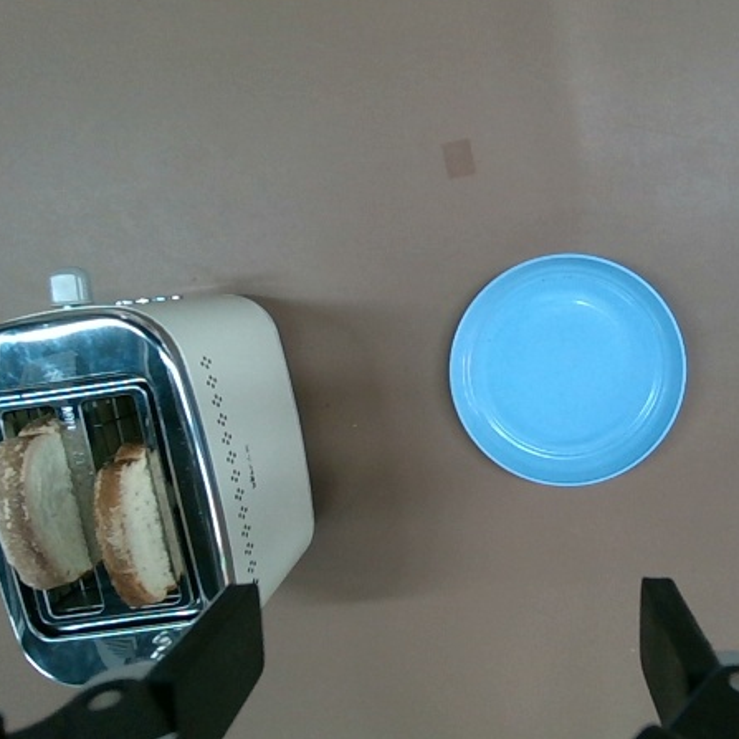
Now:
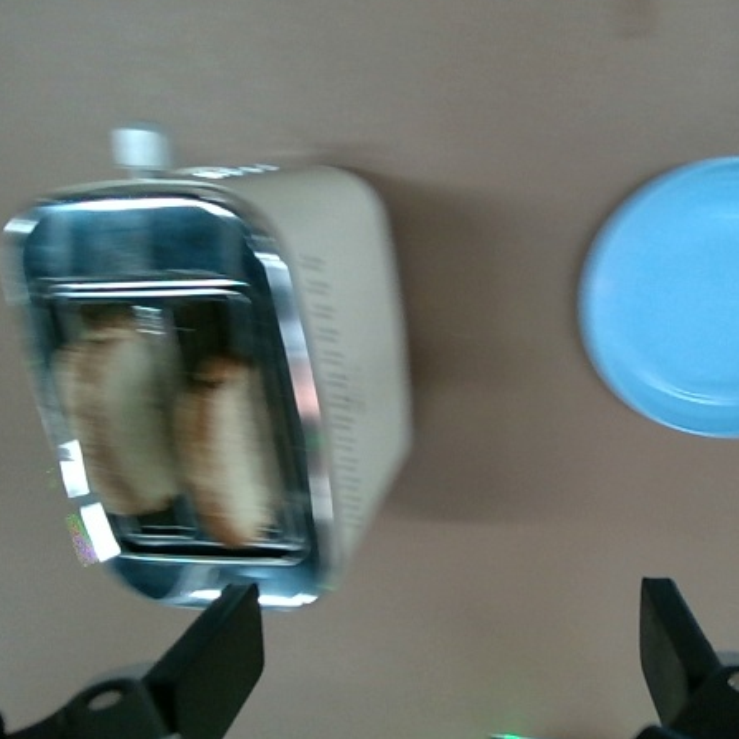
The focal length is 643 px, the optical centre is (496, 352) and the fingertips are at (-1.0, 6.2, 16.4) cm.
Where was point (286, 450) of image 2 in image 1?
[184, 520]
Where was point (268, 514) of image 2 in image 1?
[171, 578]
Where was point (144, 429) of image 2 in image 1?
[60, 510]
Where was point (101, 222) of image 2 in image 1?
[27, 342]
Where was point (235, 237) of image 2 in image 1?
[138, 343]
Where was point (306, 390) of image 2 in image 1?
[201, 465]
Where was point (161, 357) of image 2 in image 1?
[76, 448]
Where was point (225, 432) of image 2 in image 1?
[130, 500]
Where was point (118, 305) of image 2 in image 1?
[42, 408]
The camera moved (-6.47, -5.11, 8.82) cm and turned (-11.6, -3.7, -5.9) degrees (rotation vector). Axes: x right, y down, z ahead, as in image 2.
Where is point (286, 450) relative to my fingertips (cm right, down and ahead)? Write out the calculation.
Same point in image 1: (184, 520)
Lens distortion: small
Corrected for the turn = (184, 520) rotated by (11.6, 3.7, 5.9) degrees = (233, 355)
Disparity in y = 355 - 450 = -95 px
Pixels from centre = 355 - 352 = 3 px
Depth = (focal length * move down - pixels from centre * move ahead) / disparity = (643 * (-5.11) - 3 * 8.82) / (-95) = (-3285.73 - 26.46) / (-95) = -3312.19 / (-95) = 34.9 cm
Right of the camera = (x - centre x) * depth / focal length = (286 - 496) * 34.9 / 643 = -11.4 cm
Down from the camera = (y - centre y) * depth / focal length = (450 - 352) * 34.9 / 643 = 5.3 cm
From the fingertips = (right, down, depth) - fingertips = (-11.4, 5.3, 34.9) - (-1.0, 6.2, 16.4) = (-10.4, -0.9, 18.5) cm
Between the fingers? no
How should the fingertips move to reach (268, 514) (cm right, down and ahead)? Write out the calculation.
Same point in image 1: (171, 578)
Lens distortion: small
Corrected for the turn = (171, 578) rotated by (11.6, 3.7, 5.9) degrees = (221, 406)
Disparity in y = 406 - 514 = -108 px
Pixels from centre = 406 - 352 = 54 px
Depth = (focal length * move down - pixels from centre * move ahead) / disparity = (643 * (-5.11) - 54 * 8.82) / (-108) = (-3285.73 - 476.28) / (-108) = -3762.01 / (-108) = 34.8 cm
Right of the camera = (x - centre x) * depth / focal length = (268 - 496) * 34.8 / 643 = -12.3 cm
Down from the camera = (y - centre y) * depth / focal length = (514 - 352) * 34.8 / 643 = 8.8 cm
From the fingertips = (right, down, depth) - fingertips = (-12.3, 8.8, 34.8) - (-1.0, 6.2, 16.4) = (-11.3, 2.6, 18.4) cm
Between the fingers? no
